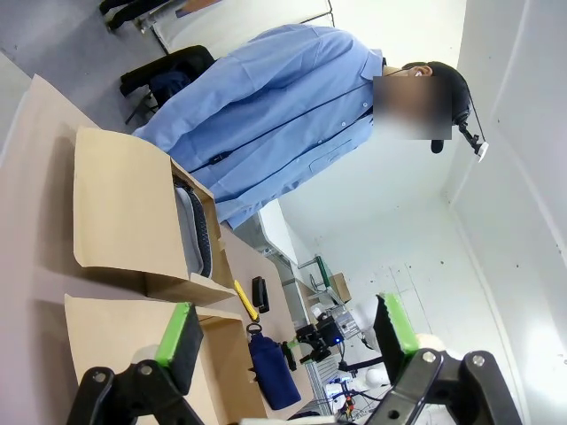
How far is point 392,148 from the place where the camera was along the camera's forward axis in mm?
3320

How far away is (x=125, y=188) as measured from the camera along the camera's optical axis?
42.8 centimetres

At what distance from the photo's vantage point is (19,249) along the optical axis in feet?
0.887

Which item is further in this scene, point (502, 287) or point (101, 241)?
point (502, 287)

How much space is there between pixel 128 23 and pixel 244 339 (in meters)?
2.925

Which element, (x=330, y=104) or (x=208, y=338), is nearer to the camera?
(x=208, y=338)

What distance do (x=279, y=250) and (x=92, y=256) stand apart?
4.680 feet

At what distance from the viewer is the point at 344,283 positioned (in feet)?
9.844

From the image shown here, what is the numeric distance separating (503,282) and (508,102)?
2.001 metres

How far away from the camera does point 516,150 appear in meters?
2.317

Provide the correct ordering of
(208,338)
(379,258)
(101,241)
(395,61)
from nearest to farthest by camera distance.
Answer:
(101,241) < (208,338) < (395,61) < (379,258)

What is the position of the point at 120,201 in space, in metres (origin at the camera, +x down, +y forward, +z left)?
(-0.022, 0.409, 0.228)

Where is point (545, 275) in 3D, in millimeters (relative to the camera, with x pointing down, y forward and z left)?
(541, 2227, -2419)

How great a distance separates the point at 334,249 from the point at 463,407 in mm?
4131

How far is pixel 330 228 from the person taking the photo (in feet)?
13.992

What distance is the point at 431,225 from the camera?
12.956 ft

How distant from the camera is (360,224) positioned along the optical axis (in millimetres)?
4213

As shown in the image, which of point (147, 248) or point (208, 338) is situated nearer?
point (147, 248)

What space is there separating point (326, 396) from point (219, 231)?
170.7cm

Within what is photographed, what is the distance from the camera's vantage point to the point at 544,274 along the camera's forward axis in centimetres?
224.1

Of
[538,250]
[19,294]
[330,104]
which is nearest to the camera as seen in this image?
[19,294]

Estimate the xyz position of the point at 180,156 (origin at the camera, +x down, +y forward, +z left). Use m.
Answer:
(-0.152, 0.763, 0.256)

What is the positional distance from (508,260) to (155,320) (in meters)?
3.602
